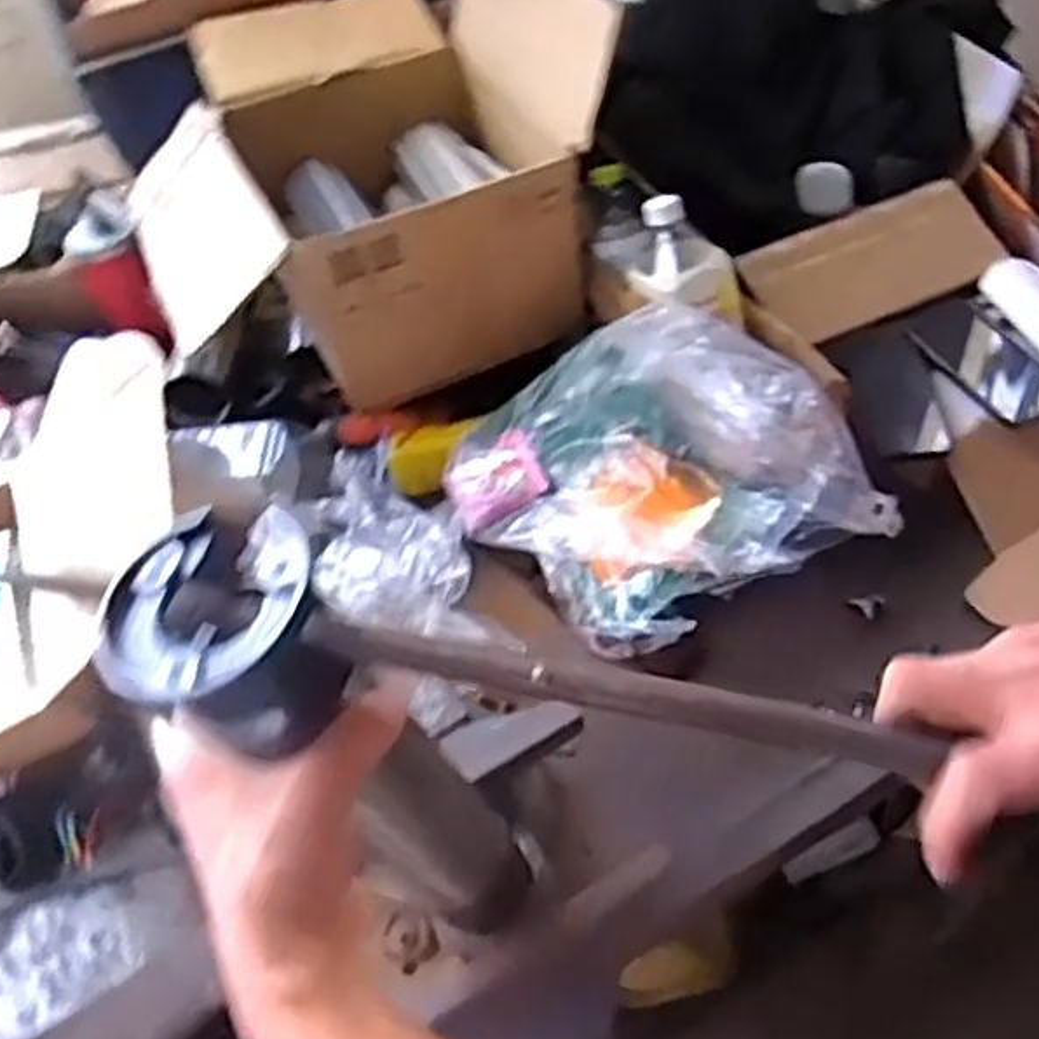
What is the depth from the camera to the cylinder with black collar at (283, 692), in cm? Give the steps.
Edge pixels: (110, 587), (531, 873)
Real size across the line of sight ≈ 24.9 cm
Size in the image = √((531 − 110)² + (873 − 587)²) = 509 px
Focal length ≈ 1040 px
Distance from the camera = focal length × real size ÷ size in the image = 1040 × 24.9 ÷ 509 = 50.9 cm
